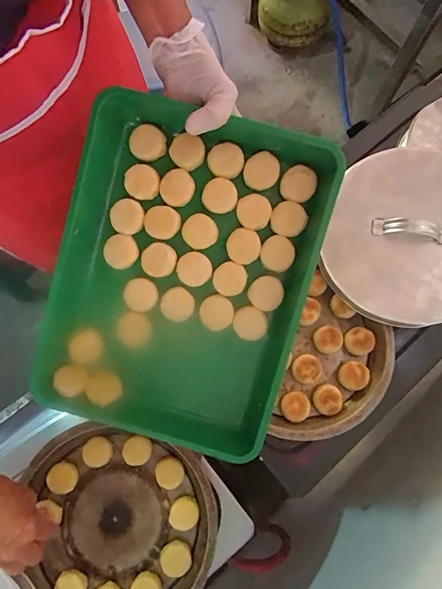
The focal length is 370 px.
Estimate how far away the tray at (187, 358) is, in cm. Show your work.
Edges: (234, 116), (149, 436)
True size ≈ 37.6 cm
Size in pixels = sqrt((234 - 149)^2 + (436 - 116)^2) = 331 px
Distance = focal length * true size / size in pixels = 370 * 37.6 / 331 = 42.0 cm
